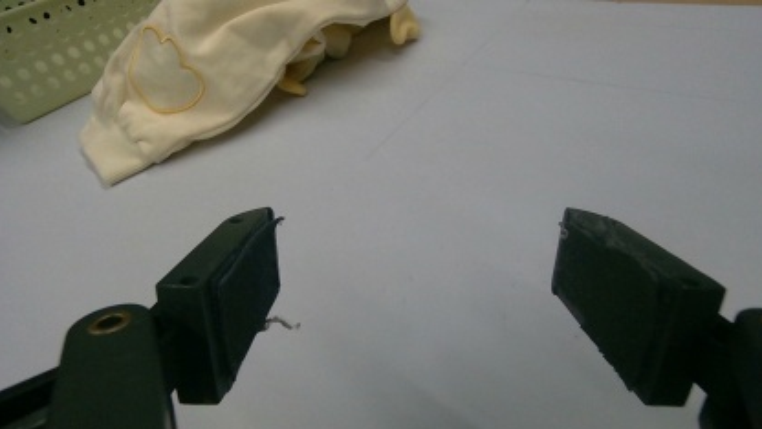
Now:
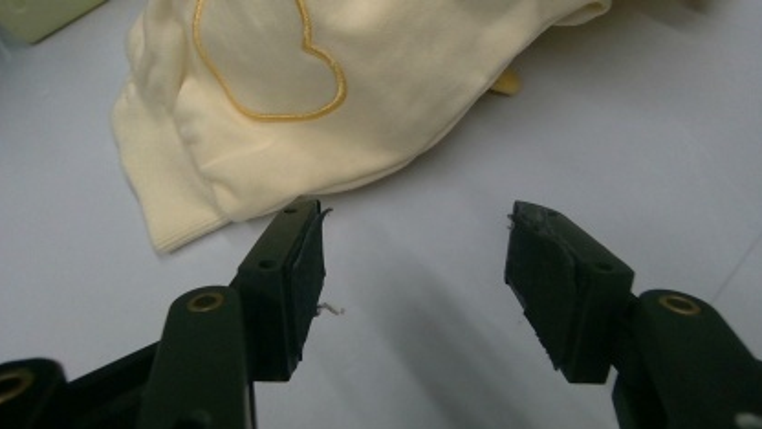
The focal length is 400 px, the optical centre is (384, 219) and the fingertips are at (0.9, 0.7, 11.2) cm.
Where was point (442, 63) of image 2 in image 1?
[248, 68]
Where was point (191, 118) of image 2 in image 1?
[127, 115]
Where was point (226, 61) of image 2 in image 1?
[146, 84]
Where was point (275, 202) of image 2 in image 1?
[172, 143]
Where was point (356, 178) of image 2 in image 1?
[215, 128]
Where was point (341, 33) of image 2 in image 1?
[196, 56]
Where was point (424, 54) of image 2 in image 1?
[238, 64]
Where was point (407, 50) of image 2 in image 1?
[229, 62]
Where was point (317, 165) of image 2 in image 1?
[194, 124]
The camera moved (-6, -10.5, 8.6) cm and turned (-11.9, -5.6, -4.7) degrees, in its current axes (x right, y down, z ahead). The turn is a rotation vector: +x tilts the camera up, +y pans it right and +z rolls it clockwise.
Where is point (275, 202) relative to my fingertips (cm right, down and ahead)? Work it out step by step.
Same point in image 1: (172, 143)
Lens distortion: small
Without the rotation = (172, 143) rotated by (11.9, 5.6, 4.7) degrees = (218, 41)
Disparity in y = 41 - 202 = -161 px
Pixels from centre = 41 - 219 = -178 px
Depth = (focal length · move down - pixels from centre · move ahead) / disparity = (400 · (-10.5) - (-178) · 8.6) / (-161) = (-4200 - (-1530.8)) / (-161) = -2669.2 / (-161) = 16.6 cm
Right of the camera = (x - centre x) · depth / focal length = (275 - 384) · 16.6 / 400 = -4.5 cm
Down from the camera = (y - centre y) · depth / focal length = (202 - 219) · 16.6 / 400 = -0.7 cm
Offset = (right, down, depth) - fingertips = (-4.5, -0.7, 16.6) - (0.9, 0.7, 11.2) = (-5.4, -1.4, 5.4) cm
Would the fingertips close on that exact spot? no
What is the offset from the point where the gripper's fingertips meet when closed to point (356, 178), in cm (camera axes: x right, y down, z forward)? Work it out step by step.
Same point in image 1: (215, 128)
Lens distortion: small
Without the rotation = (215, 128) rotated by (11.9, 5.6, 4.7) degrees = (260, 27)
Disparity in y = 27 - 178 = -151 px
Pixels from centre = 27 - 219 = -192 px
Depth = (focal length · move down - pixels from centre · move ahead) / disparity = (400 · (-10.5) - (-192) · 8.6) / (-151) = (-4200 - (-1651.2)) / (-151) = -2548.8 / (-151) = 16.9 cm
Right of the camera = (x - centre x) · depth / focal length = (356 - 384) · 16.9 / 400 = -1.2 cm
Down from the camera = (y - centre y) · depth / focal length = (178 - 219) · 16.9 / 400 = -1.7 cm
Offset = (right, down, depth) - fingertips = (-1.2, -1.7, 16.9) - (0.9, 0.7, 11.2) = (-2.1, -2.4, 5.7) cm
Would the fingertips close on that exact spot? no
